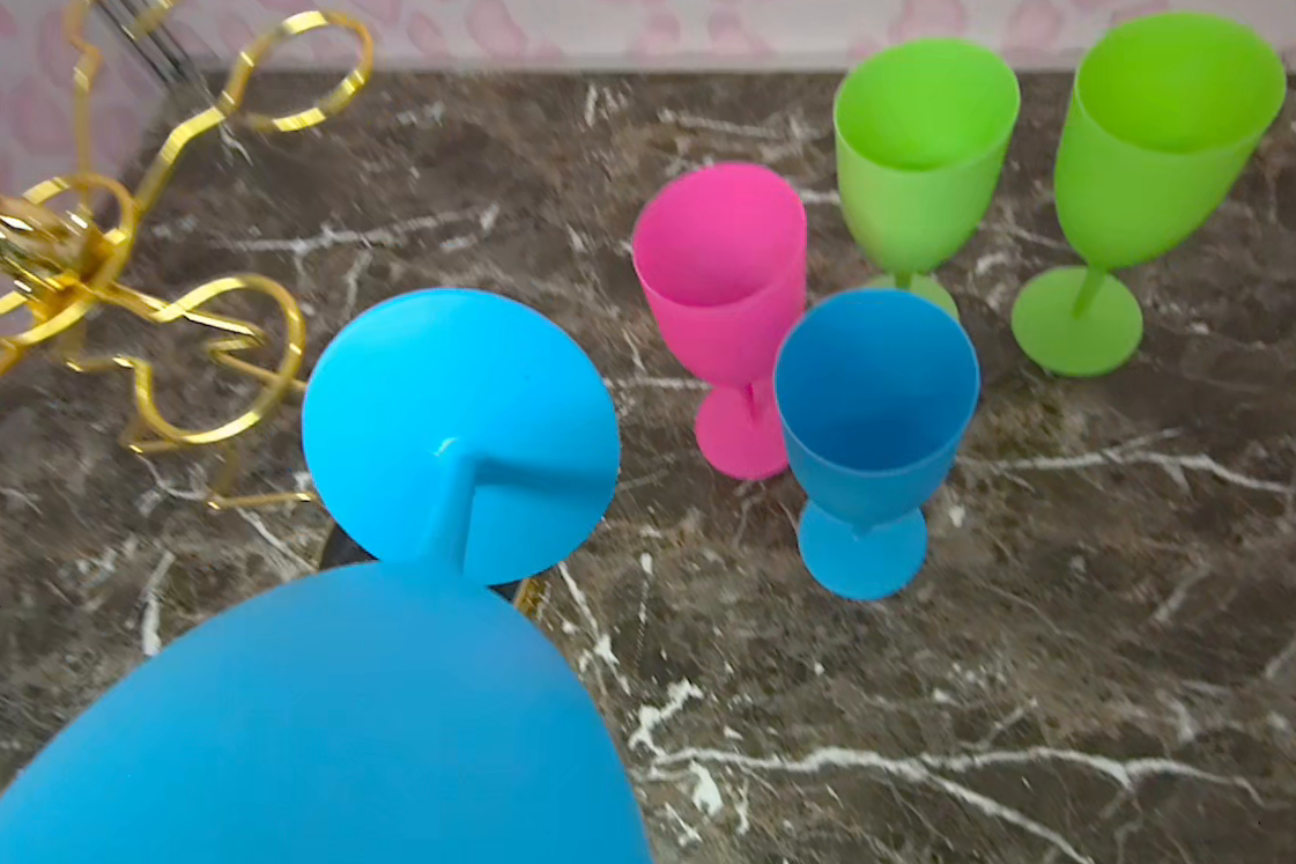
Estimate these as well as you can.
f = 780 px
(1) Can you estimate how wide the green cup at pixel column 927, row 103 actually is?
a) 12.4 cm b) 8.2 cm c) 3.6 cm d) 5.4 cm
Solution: b
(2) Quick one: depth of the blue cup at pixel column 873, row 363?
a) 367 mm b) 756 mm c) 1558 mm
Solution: a
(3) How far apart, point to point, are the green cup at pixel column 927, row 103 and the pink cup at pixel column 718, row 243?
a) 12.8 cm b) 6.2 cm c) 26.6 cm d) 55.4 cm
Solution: a
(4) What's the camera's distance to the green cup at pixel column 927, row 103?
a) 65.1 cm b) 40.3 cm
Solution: b
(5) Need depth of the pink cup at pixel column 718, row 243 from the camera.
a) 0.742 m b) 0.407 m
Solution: b
